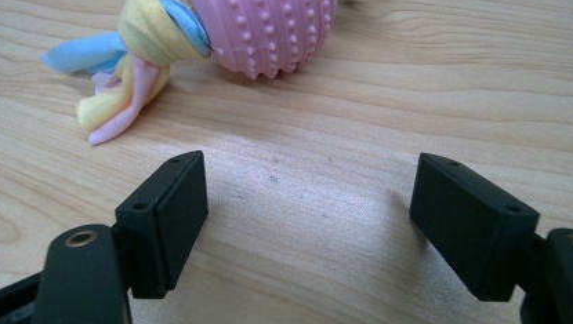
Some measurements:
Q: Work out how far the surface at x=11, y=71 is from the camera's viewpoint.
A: 13.4 centimeters
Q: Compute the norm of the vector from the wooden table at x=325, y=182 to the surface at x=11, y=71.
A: 14.8 centimeters
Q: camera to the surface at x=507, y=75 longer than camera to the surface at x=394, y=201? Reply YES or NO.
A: YES
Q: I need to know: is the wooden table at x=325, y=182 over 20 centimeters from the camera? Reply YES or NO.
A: NO
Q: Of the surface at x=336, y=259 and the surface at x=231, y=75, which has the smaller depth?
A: the surface at x=336, y=259
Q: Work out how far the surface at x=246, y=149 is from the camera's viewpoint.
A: 11.5 centimeters
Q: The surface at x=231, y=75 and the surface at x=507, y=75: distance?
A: 12.4 centimeters
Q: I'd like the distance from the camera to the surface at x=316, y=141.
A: 11.8 centimeters
